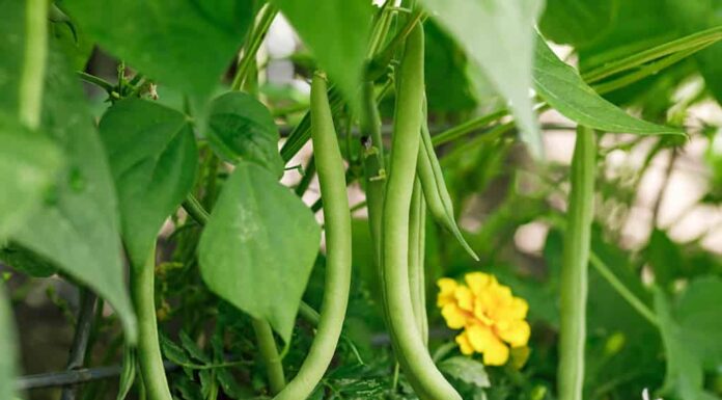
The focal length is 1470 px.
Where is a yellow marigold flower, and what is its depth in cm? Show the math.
Location: (484, 316)
Endpoints: (442, 278), (521, 347)
Span in pixels = √((521 − 442)² + (347 − 278)²) = 105 px
True span ≈ 5.3 cm
Distance = focal length × true span / span in pixels = 1470 × 5.3 / 105 = 74.2 cm
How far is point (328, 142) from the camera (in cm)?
55.2
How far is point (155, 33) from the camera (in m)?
0.456
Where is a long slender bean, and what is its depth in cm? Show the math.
Location: (417, 260)
Endpoints: (417, 179), (425, 343)
Span in pixels = √((425 − 417)² + (343 − 179)²) = 164 px
True span ≈ 6.7 cm
Distance = focal length × true span / span in pixels = 1470 × 6.7 / 164 = 60.1 cm
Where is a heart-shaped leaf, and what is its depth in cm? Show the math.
Location: (259, 246)
Endpoints: (247, 163), (284, 340)
Span in pixels = √((284 − 247)² + (340 − 163)²) = 181 px
True span ≈ 6.0 cm
Distance = focal length × true span / span in pixels = 1470 × 6.0 / 181 = 48.7 cm
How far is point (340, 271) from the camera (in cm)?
54.7
